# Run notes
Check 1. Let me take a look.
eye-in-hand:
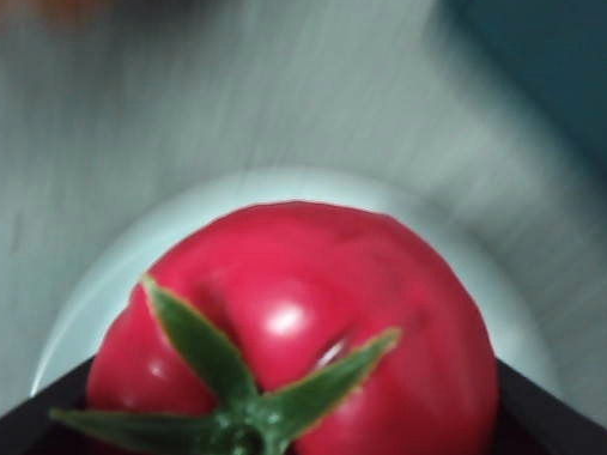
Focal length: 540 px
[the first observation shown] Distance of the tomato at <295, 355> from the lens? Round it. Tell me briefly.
Roughly 8 centimetres.

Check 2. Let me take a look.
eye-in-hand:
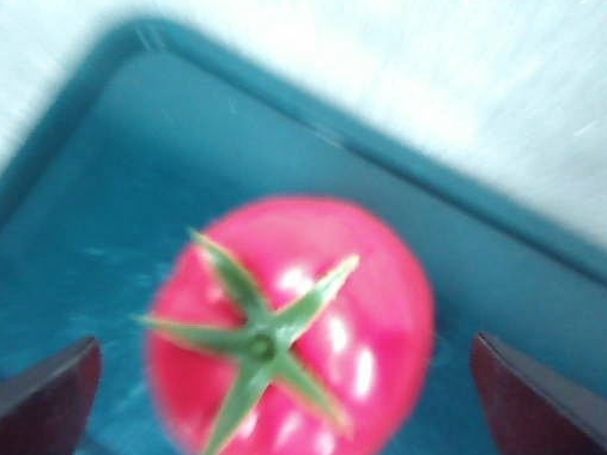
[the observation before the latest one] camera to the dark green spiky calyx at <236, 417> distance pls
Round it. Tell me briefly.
Around 8 centimetres.

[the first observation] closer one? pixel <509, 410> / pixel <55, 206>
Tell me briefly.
Pixel <509, 410> is closer.

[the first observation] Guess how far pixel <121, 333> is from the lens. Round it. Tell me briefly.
Looks like 9 centimetres.

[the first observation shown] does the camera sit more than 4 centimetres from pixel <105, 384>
Yep

